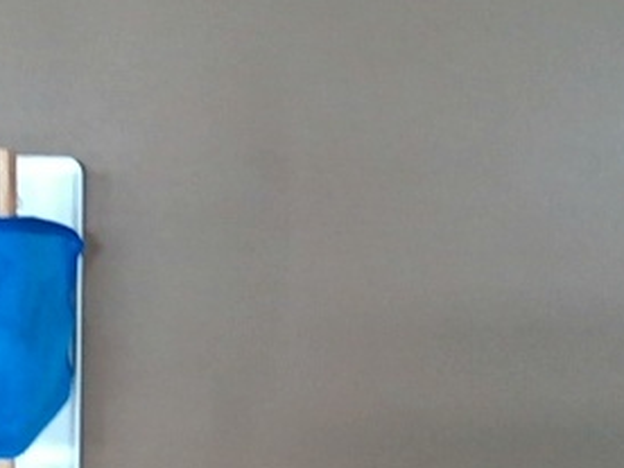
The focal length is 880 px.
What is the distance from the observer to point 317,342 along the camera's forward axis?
64.4 cm

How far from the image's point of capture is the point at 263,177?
642mm

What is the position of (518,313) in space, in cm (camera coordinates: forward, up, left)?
(65.7, -5.8, -14.7)

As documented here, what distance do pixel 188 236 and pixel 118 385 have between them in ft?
0.401

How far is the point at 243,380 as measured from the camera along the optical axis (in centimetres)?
63.9

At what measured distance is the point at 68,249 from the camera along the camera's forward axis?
0.566 meters

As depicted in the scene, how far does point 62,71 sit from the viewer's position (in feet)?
2.067

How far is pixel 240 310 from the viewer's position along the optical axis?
640 millimetres

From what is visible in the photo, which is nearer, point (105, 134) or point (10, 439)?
point (10, 439)

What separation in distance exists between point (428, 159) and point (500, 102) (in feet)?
0.211

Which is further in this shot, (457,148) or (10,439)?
(457,148)

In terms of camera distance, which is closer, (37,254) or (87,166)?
(37,254)

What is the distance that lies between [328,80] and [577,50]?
0.176 metres

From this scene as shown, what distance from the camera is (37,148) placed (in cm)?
62.9

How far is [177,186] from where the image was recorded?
2.089ft

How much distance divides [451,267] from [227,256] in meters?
0.162

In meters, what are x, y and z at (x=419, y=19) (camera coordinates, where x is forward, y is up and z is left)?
(0.653, 0.151, -0.073)

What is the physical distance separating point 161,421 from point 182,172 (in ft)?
0.603

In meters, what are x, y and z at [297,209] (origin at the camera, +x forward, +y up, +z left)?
(0.644, 0.017, 0.012)

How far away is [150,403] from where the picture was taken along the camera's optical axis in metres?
0.633

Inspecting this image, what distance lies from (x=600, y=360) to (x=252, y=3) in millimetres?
360
